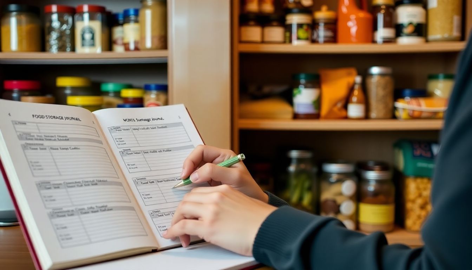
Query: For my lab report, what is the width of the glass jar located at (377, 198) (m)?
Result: To fit around the glass jar located at (377, 198), the fingers should spread 0.09 m.
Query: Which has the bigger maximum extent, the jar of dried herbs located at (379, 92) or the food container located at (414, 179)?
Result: When sizing up the jar of dried herbs located at (379, 92) and the food container located at (414, 179), the larger one is the food container.
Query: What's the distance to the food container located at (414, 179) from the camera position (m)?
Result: From where the picture was taken, the food container located at (414, 179) is about 1.76 m away.
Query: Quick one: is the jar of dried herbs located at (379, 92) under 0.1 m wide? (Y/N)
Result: Y
